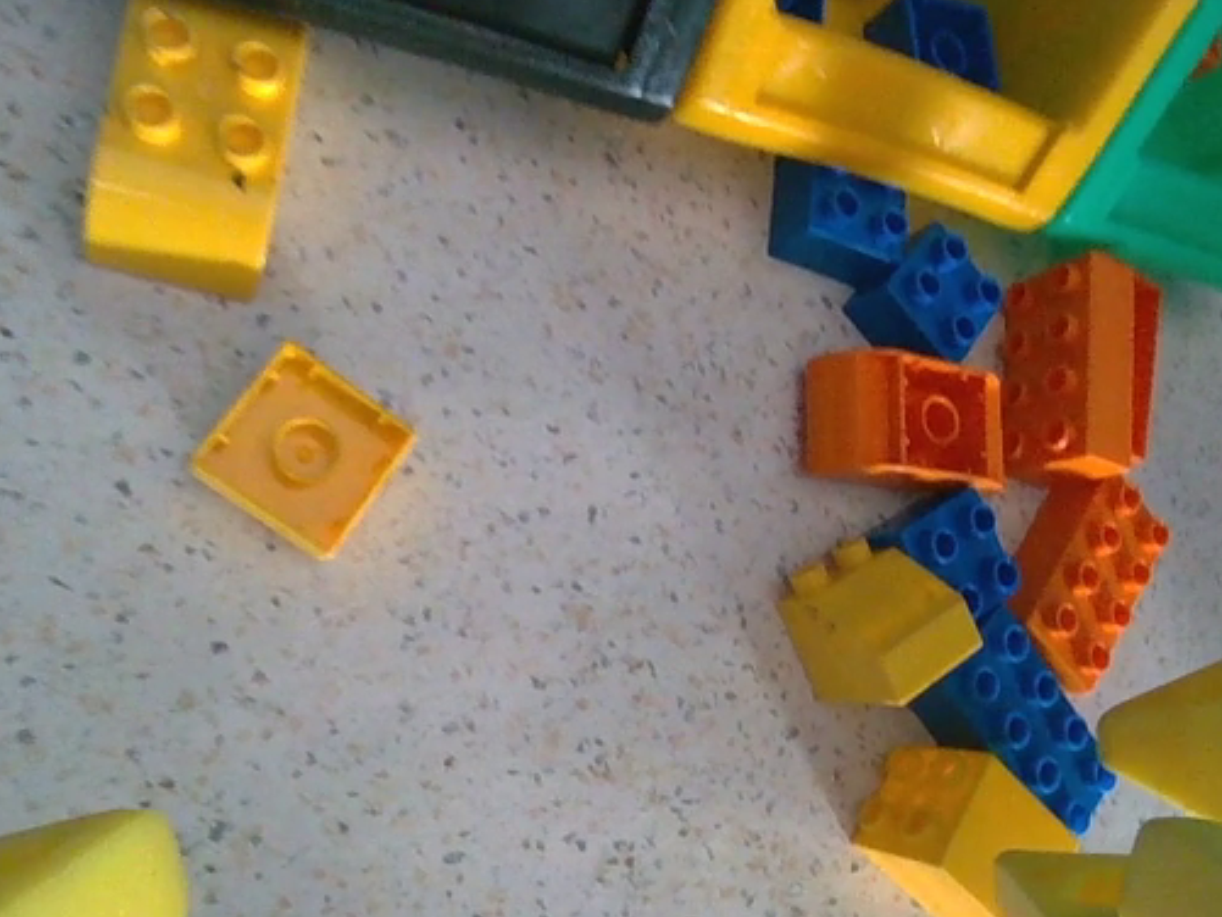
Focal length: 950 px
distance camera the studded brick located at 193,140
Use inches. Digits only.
7.0
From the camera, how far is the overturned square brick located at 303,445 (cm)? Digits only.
18.8
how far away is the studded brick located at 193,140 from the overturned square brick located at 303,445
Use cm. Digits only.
6.0
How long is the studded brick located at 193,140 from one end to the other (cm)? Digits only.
5.3
